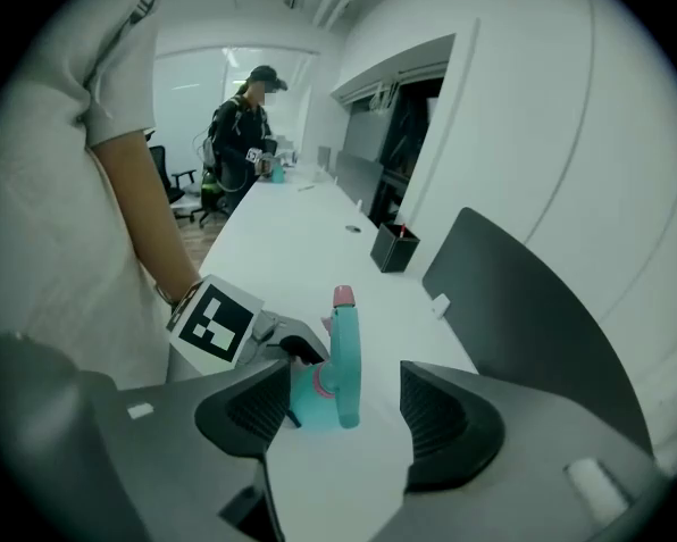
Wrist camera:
**Question:** Where in the image do you see a person, and how far from the camera (in cm)?
**Answer:** (242,128), 85.2 centimetres

